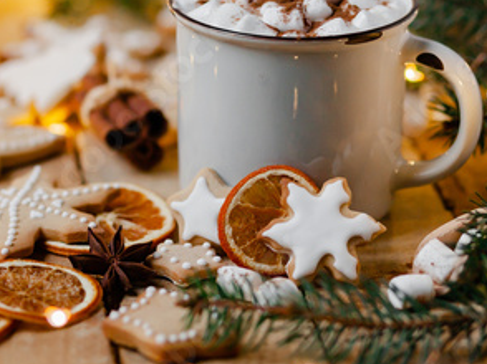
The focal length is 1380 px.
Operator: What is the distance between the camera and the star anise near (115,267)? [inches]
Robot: 19.3 inches.
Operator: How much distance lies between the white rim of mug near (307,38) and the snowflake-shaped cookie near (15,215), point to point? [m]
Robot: 0.130 metres.
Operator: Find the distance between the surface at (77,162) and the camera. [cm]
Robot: 59.2 centimetres.
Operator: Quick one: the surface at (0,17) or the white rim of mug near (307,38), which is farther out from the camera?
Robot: The surface at (0,17).
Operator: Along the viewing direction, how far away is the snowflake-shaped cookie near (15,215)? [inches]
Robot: 20.5 inches.
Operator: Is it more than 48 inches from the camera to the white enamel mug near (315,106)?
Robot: Nope.
